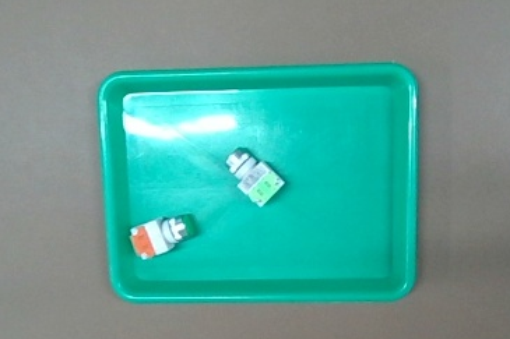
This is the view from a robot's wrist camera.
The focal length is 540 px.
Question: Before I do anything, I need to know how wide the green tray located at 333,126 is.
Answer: 13.2 inches or so.

